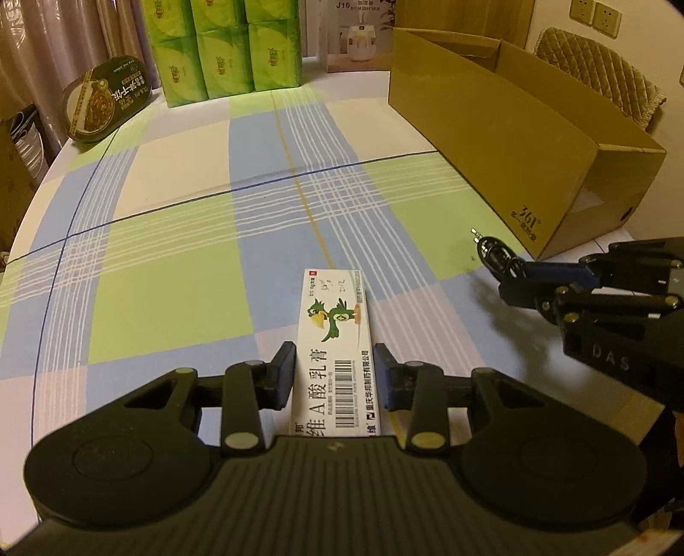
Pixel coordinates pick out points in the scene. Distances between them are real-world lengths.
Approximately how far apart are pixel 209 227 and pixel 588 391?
36.1 centimetres

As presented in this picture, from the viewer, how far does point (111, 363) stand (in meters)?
0.19

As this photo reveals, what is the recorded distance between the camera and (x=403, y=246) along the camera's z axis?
10.54 inches

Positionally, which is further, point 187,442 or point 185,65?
point 185,65

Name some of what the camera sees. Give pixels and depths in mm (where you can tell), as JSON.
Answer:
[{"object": "green bird", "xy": [340, 314], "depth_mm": 172}, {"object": "open cardboard box", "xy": [533, 141], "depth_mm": 212}, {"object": "cable", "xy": [492, 252]}]

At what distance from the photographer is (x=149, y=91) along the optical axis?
0.47 meters

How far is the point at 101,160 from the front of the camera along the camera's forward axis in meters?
0.37

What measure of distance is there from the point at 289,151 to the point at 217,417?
0.974 feet

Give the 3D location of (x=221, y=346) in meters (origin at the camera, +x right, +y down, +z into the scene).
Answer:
(-0.081, 0.051, 0.210)

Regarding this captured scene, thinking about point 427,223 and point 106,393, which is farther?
point 427,223

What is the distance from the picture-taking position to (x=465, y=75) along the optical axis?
0.26 m

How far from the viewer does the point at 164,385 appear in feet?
0.28

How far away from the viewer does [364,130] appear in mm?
388

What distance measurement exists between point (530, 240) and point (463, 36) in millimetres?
348

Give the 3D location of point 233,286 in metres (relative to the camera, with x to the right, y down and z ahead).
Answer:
(-0.081, 0.011, 0.242)

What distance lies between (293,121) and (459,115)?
0.22 meters

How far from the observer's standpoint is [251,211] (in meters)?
0.29

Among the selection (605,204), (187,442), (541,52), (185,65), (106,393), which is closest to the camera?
(187,442)
